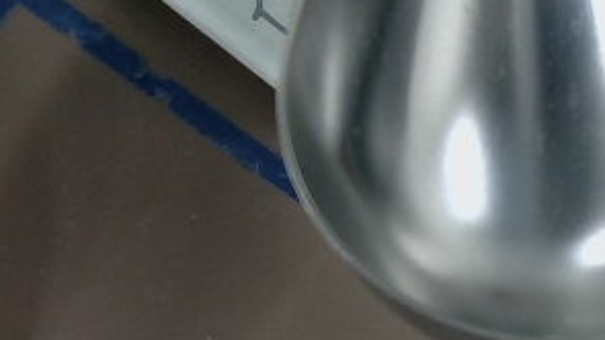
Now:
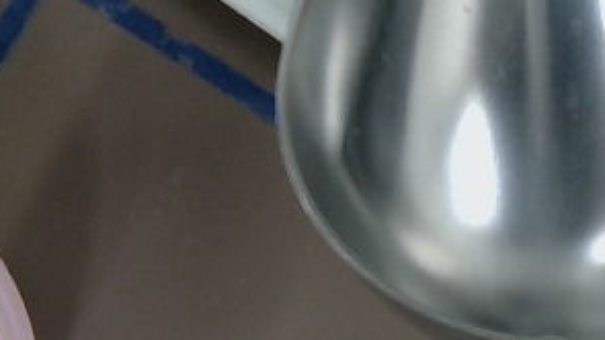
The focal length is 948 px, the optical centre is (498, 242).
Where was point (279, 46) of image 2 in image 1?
[266, 82]
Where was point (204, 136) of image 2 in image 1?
[175, 179]
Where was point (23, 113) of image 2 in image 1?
out of view
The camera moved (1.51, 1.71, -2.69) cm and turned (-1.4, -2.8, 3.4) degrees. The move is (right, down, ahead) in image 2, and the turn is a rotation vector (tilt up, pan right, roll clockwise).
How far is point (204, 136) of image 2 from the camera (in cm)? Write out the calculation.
In image 1: (175, 179)
Lens distortion: small
With the camera's turn undone = (175, 179) rotated by (1.4, 2.8, -3.4) degrees = (222, 175)
Shift in y = 175 - 136 = 39 px
Pixels from centre = 175 - 242 = -67 px
Depth = (focal length * move down - pixels from centre * move ahead) / shift = (948 * 1.71 - (-67) * (-2.69)) / 39 = (1621.08 - 180.23) / 39 = 1440.85 / 39 = 36.9 cm
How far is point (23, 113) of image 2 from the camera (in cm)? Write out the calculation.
In image 1: out of view, so can't triangulate
Estimated depth ≈ 36.2 cm
